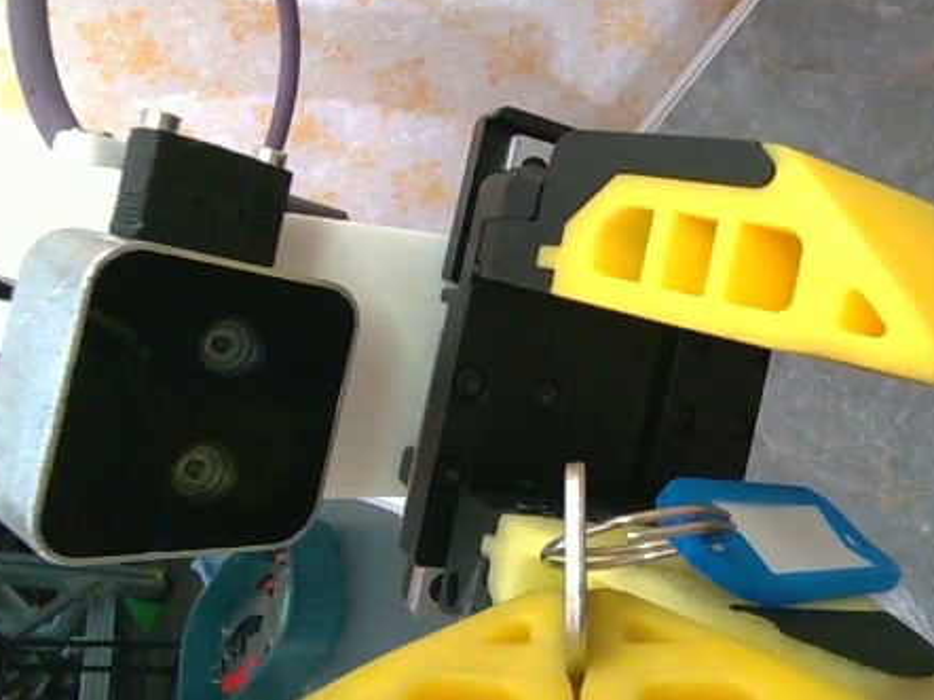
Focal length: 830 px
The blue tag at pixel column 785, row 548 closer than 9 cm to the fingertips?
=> yes
